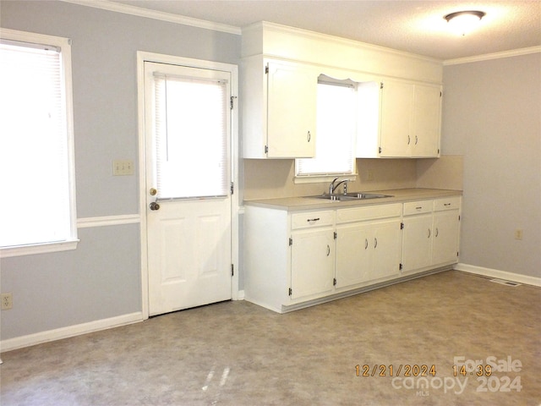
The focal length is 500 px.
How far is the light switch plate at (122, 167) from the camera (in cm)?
362.7
